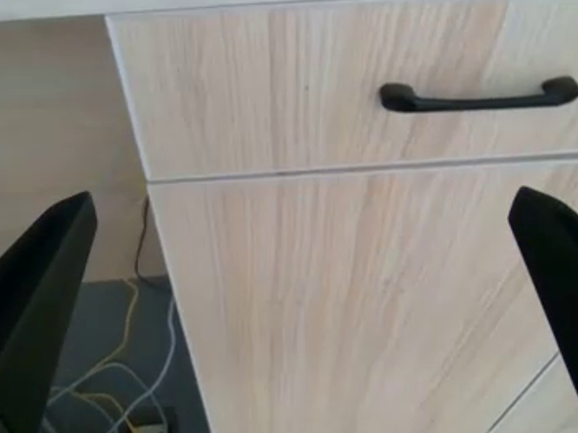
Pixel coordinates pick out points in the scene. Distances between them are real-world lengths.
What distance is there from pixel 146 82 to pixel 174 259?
0.601ft

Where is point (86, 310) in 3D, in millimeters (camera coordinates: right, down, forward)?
(-496, 232, 1305)

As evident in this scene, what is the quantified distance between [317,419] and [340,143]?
57.1cm

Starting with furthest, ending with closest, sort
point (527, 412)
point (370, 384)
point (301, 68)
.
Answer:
point (527, 412) > point (370, 384) > point (301, 68)

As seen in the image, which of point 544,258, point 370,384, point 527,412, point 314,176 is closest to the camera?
point 544,258

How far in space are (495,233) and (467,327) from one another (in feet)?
0.614

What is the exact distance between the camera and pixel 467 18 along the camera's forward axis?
312 millimetres

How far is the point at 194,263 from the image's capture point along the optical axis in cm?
45.8

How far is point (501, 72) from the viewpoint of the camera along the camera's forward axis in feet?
1.129

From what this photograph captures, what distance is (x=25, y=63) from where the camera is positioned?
2.893 feet

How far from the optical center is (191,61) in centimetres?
30.2

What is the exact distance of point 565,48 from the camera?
33.7 centimetres

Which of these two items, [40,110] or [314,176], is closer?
[314,176]

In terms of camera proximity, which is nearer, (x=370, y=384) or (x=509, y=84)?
(x=509, y=84)

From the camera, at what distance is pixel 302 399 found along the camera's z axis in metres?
0.746

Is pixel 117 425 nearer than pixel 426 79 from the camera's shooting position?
No

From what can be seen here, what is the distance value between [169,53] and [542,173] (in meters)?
0.298

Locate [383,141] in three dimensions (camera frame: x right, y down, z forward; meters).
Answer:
(0.064, -0.051, 0.376)

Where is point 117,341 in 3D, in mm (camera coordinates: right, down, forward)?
(-406, 297, 1261)

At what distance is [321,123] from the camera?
13.91 inches

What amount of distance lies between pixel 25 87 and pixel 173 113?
28.22 inches

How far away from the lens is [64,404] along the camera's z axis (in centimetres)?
117.4

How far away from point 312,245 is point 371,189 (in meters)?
0.077
